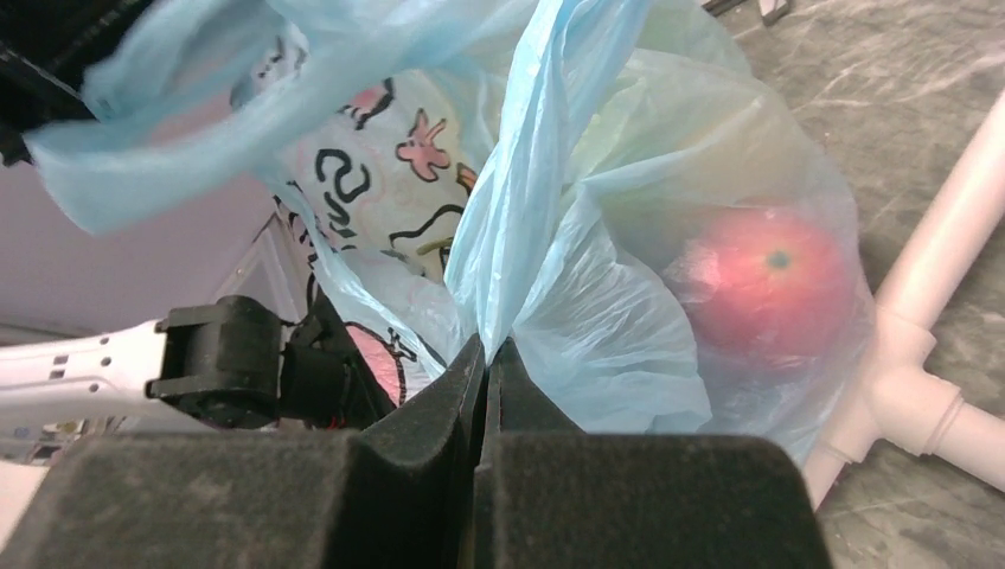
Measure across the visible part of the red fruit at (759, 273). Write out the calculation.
True span: about 7.0 cm
Edge pixels: (729, 213), (801, 357)
Span in the image = sqrt((801 - 729)^2 + (357 - 213)^2) = 161 px
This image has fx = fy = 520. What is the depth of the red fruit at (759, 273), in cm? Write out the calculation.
Distance from the camera = focal length * true span / span in the image = 520 * 7.0 / 161 = 22.6 cm
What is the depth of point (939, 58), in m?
0.274
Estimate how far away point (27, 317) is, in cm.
57.6
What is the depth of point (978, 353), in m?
0.229
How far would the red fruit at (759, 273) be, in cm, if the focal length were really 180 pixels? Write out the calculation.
Distance from the camera = focal length * true span / span in the image = 180 * 7.0 / 161 = 7.8 cm
